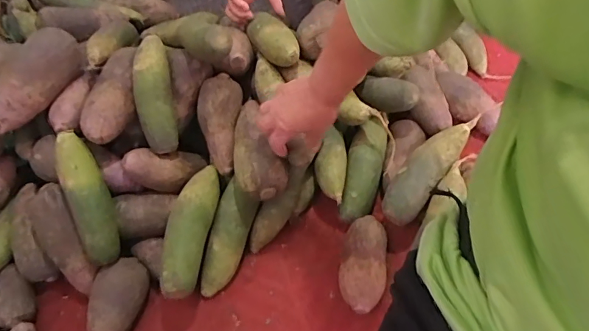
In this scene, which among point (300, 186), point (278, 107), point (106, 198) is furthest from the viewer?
point (300, 186)

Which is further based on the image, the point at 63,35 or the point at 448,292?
the point at 63,35

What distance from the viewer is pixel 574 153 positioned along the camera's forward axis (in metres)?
0.17

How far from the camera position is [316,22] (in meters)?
0.67

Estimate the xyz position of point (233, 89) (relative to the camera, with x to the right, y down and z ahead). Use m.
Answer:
(-0.097, -0.120, 0.696)

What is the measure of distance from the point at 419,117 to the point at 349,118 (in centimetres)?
13.6

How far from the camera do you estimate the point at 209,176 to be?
68.1 centimetres

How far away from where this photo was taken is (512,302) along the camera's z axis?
24.0 centimetres

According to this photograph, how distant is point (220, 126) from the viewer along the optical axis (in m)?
0.68

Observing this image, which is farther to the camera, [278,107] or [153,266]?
[153,266]

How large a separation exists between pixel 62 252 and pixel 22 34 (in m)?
0.58

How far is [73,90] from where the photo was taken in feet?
2.24

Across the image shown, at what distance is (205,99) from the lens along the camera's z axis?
670mm

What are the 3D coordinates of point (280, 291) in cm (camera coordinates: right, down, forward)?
(-2.2, 19.3, 67.2)

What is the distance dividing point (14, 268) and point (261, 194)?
1.353ft

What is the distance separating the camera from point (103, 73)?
67.3 centimetres

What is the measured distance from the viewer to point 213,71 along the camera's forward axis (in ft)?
2.33

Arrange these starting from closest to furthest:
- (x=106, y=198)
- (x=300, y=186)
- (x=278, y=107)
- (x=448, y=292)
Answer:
(x=448, y=292), (x=278, y=107), (x=106, y=198), (x=300, y=186)

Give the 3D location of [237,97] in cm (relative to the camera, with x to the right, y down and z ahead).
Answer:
(-9.1, -10.9, 70.1)

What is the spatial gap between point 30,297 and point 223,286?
0.949 feet

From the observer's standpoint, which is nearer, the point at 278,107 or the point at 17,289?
the point at 278,107

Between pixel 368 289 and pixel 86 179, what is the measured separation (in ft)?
1.40

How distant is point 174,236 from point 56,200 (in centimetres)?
17.7
